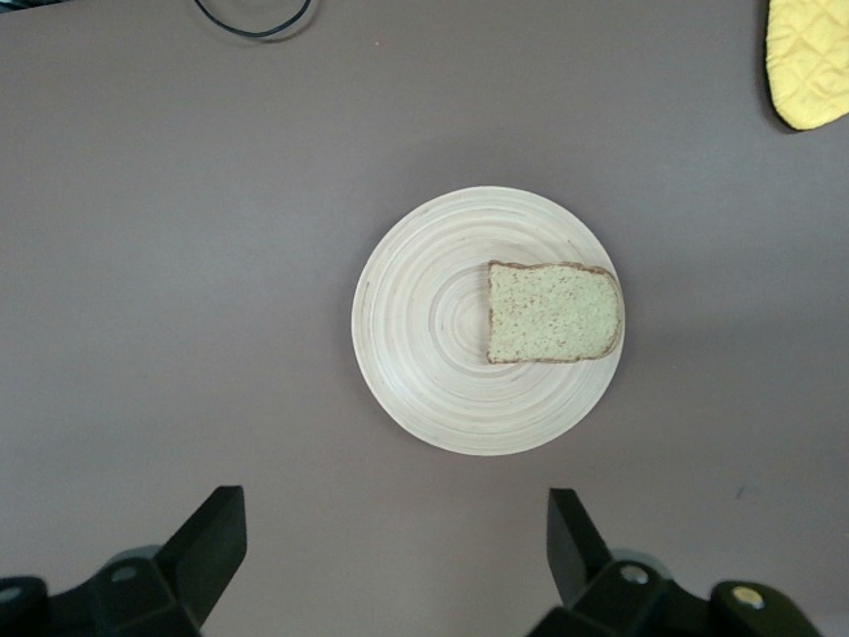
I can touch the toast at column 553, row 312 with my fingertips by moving 14.8 centimetres right, 3.9 centimetres up and 41.1 centimetres forward.
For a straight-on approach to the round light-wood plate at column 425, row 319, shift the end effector 0.5 centimetres right and 2.9 centimetres up.
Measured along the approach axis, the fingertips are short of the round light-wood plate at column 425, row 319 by 44.5 centimetres.
